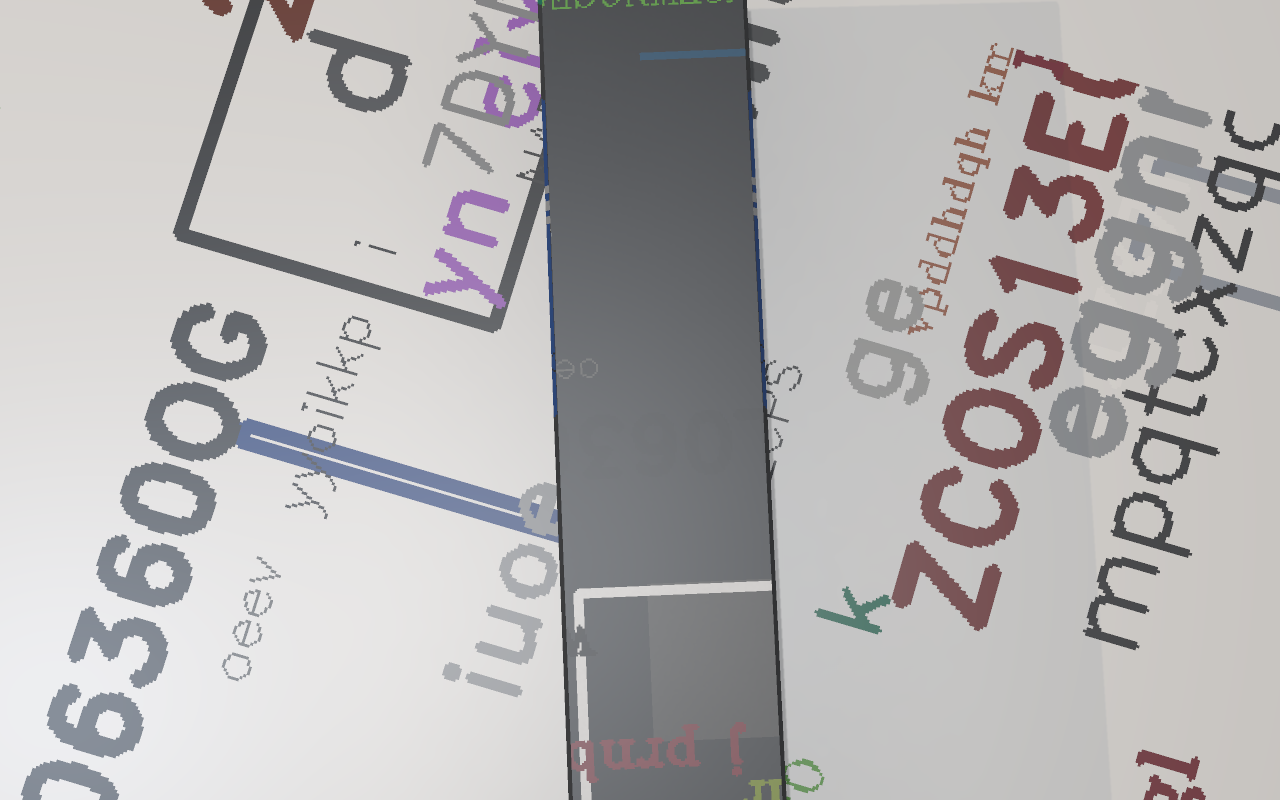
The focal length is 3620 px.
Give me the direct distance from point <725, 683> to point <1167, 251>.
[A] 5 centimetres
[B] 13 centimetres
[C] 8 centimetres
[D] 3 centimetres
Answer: [B] 13 centimetres
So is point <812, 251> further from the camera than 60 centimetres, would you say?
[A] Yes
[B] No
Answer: [A] Yes
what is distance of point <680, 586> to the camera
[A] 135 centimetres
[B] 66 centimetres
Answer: [B] 66 centimetres
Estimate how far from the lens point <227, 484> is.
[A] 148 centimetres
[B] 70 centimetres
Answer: [B] 70 centimetres
